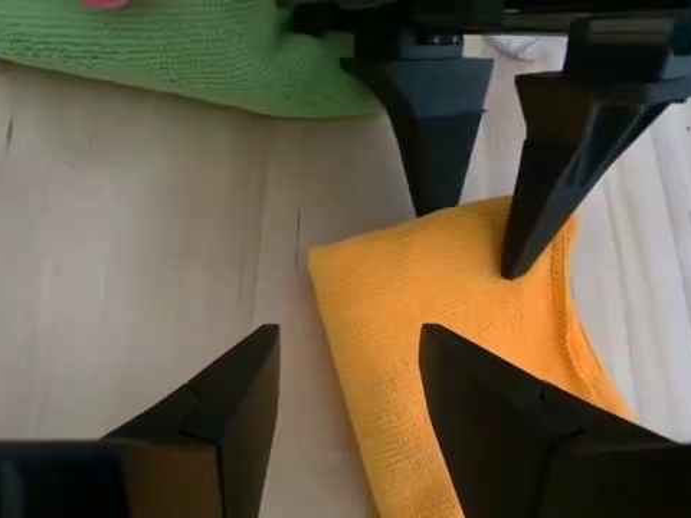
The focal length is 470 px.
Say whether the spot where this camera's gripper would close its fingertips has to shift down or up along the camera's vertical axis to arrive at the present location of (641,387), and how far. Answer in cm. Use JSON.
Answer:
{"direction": "down", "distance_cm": 4.5}

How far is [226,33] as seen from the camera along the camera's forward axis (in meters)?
0.160

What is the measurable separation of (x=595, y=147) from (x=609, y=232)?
136 mm

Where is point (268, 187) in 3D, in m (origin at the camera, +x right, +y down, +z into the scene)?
(-0.029, -0.027, 0.175)

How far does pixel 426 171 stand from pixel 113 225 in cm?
11.7

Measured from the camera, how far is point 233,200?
16.7 centimetres

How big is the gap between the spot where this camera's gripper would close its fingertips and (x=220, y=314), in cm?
6.3

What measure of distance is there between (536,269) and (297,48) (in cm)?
13.0

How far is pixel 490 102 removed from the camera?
25.0cm

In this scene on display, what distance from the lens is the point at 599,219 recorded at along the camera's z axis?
26.3 centimetres

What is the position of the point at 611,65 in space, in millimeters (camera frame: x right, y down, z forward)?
(70, -51, 128)

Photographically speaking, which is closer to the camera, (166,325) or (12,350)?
(12,350)

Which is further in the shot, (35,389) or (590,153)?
(590,153)

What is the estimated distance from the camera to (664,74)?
0.124 meters

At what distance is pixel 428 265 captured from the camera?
0.174 meters

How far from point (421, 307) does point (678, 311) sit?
191mm

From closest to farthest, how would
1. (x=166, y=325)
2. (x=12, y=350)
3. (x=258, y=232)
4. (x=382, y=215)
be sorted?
(x=12, y=350)
(x=166, y=325)
(x=258, y=232)
(x=382, y=215)

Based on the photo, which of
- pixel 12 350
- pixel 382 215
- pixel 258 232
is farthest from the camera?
pixel 382 215

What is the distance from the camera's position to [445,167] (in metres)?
0.193

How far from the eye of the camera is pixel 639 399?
9.30 inches

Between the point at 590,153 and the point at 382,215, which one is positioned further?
the point at 382,215

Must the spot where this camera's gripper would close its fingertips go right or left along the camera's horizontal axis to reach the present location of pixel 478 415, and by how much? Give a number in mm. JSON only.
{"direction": "right", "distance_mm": 19}

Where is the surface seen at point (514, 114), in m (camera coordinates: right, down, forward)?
(0.090, -0.078, 0.257)

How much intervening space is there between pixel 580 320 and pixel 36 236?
0.232 metres

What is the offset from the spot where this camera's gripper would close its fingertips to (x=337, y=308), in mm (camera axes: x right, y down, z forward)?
(-6, -2, 51)

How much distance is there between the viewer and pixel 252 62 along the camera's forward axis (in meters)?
0.167

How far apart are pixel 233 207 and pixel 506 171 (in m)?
0.143
